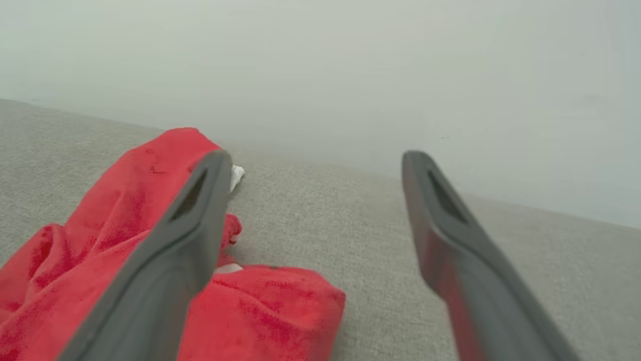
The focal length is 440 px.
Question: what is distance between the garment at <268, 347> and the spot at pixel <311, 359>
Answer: Approximately 2.1 cm

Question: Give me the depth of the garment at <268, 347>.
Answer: Approximately 18.0 cm

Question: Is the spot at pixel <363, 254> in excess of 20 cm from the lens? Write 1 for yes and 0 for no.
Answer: 1

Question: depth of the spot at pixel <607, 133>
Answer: Approximately 54.4 cm

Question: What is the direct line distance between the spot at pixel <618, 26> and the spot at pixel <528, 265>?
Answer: Approximately 34.2 cm

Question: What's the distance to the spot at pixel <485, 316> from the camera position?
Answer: Approximately 6.9 cm

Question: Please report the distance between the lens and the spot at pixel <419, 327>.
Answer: Approximately 26.9 cm

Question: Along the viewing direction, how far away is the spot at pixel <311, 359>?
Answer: Approximately 18.9 cm

